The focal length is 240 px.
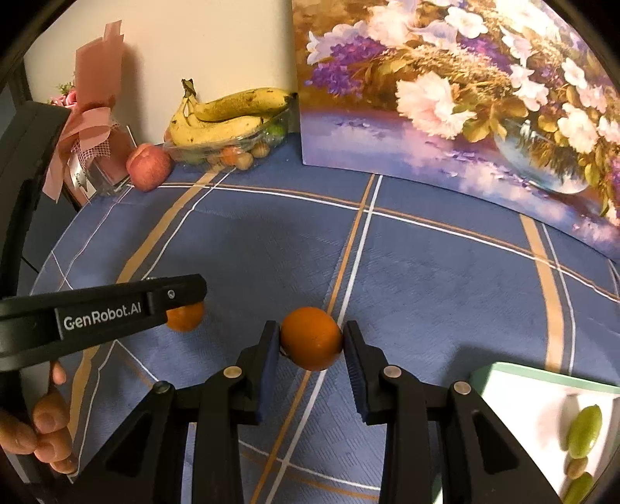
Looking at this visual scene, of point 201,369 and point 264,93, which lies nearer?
point 201,369

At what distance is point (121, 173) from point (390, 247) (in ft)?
1.667

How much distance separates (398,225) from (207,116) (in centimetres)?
31.0

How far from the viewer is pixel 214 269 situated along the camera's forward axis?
0.675ft

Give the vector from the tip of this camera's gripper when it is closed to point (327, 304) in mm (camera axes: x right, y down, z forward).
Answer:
(12, -8, 46)

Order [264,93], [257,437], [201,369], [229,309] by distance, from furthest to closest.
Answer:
[264,93]
[229,309]
[201,369]
[257,437]

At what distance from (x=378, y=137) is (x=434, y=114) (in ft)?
0.234

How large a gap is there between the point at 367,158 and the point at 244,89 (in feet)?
0.804

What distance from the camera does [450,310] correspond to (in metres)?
0.157

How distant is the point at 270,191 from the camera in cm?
26.0

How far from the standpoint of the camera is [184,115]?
0.947 feet

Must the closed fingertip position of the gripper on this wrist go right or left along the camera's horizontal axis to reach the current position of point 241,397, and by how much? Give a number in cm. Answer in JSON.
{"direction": "left", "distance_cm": 2.3}

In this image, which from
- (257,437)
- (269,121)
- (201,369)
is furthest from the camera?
(269,121)

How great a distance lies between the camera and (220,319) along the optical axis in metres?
0.178

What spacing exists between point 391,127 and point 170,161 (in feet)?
1.125

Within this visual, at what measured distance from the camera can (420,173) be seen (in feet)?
0.779

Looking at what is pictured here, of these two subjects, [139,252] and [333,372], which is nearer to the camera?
[333,372]

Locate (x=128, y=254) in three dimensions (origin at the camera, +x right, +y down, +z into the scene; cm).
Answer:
(-22.8, -1.4, 23.7)

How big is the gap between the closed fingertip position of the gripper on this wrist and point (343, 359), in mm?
42

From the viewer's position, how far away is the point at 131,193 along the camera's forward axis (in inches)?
13.05

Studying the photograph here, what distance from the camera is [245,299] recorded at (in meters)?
0.186

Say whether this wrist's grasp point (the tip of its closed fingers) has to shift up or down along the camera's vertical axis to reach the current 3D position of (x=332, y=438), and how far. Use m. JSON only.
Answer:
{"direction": "down", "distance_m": 0.074}

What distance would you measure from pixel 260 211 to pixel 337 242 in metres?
0.091

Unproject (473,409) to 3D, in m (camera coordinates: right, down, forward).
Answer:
(0.051, 0.044, 0.050)

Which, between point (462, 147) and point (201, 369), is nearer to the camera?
point (201, 369)

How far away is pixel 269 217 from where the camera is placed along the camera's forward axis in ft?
0.766

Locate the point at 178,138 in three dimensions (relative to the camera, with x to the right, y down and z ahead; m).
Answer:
(-0.195, -0.191, 0.278)
